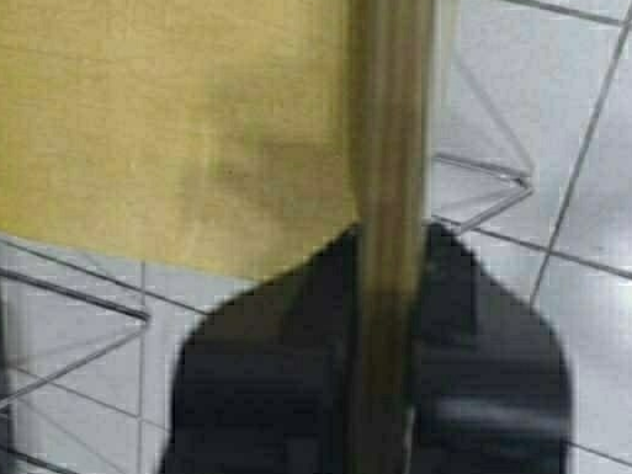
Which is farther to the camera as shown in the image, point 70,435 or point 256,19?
point 70,435

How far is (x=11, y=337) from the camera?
129.5 cm

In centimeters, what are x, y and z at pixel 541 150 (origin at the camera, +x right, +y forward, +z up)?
(24.4, 84.8, 9.4)

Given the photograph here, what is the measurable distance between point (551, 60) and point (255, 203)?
0.43 meters

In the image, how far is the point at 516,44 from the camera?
80.0 cm

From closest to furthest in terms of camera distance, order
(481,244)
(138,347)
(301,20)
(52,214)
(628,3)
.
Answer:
(301,20), (52,214), (628,3), (481,244), (138,347)

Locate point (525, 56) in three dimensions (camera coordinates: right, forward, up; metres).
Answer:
(0.215, 0.802, 0.187)

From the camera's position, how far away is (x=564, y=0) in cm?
76.0

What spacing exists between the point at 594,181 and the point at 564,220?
0.195 feet

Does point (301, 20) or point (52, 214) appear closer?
point (301, 20)

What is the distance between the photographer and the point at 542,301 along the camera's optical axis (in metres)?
0.94

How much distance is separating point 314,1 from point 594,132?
487mm

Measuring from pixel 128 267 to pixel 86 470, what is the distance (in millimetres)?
511

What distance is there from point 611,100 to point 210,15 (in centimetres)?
49.8

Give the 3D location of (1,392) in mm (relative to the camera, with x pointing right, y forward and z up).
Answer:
(-524, 1358, -260)

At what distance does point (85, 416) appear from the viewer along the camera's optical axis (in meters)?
1.35

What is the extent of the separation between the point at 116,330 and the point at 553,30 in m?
0.77

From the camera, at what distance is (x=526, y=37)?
793 millimetres

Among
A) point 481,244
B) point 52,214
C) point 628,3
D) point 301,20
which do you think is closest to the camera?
point 301,20

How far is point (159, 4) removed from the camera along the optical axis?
1.498 ft

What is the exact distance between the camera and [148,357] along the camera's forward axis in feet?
4.04

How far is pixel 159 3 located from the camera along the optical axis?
457 mm

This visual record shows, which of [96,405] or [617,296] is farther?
[96,405]
